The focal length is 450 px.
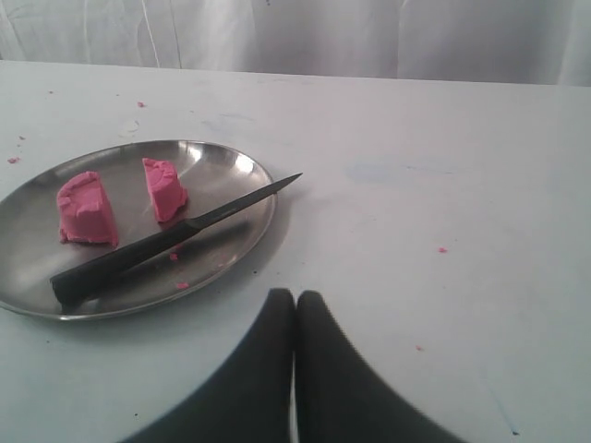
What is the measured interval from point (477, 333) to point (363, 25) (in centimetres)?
55.5

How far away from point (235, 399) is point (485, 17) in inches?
28.62

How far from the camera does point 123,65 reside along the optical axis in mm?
901

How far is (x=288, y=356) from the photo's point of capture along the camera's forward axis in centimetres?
8.0

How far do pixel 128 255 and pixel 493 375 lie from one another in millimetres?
265

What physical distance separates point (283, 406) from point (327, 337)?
0.02m

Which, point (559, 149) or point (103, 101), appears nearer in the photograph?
point (559, 149)

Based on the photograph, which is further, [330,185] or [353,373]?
[330,185]

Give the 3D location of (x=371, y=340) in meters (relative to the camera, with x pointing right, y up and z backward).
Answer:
(0.050, -0.092, -0.299)

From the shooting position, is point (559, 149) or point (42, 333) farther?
point (559, 149)

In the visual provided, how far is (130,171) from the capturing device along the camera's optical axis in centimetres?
49.7

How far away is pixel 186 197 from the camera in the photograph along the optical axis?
1.459ft

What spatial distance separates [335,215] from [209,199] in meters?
0.13

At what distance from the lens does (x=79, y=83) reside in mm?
813

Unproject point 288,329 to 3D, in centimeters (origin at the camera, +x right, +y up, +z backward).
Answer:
(-0.1, -2.6, -9.1)

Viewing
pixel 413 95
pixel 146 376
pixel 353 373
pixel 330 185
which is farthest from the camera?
pixel 413 95

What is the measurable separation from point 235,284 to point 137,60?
2.224 feet

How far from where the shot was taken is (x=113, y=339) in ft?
1.04

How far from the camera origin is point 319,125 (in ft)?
1.91

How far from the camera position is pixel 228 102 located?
0.67 metres

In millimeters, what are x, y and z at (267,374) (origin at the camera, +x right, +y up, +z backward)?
(-4, -28, -72)

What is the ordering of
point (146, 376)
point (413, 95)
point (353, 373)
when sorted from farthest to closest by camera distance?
point (413, 95) > point (146, 376) > point (353, 373)

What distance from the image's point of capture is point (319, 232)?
0.40 metres
